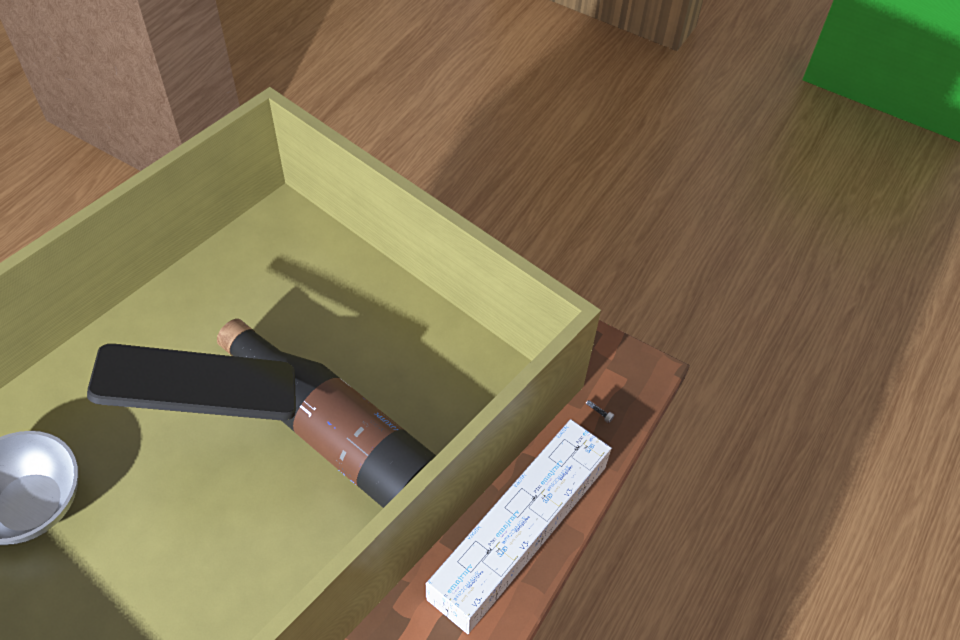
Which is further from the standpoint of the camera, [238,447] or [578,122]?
[578,122]

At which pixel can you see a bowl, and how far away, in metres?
(34, 484), 0.792 metres

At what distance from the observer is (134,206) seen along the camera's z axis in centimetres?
85.2

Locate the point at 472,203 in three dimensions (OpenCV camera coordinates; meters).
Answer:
(-0.017, -0.264, 2.150)

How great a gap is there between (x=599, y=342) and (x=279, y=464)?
316 millimetres

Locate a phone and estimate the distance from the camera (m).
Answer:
(192,382), 0.741 m

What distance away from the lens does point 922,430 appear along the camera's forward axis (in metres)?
1.842

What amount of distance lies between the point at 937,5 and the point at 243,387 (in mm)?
1967

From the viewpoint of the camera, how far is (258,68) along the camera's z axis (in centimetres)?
239.3

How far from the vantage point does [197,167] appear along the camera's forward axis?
887 millimetres

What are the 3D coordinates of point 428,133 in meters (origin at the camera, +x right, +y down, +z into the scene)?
(-0.124, -0.448, 2.277)

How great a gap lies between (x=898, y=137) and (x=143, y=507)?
2.101 metres

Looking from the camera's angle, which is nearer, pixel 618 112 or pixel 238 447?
pixel 238 447

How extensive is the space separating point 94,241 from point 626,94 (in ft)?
5.803

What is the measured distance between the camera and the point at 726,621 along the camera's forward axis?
161.2cm

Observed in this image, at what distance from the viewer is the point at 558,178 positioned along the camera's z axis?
2204 millimetres

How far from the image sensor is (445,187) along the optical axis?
2.176m

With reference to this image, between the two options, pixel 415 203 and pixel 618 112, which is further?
pixel 618 112

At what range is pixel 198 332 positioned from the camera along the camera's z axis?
89.1 cm
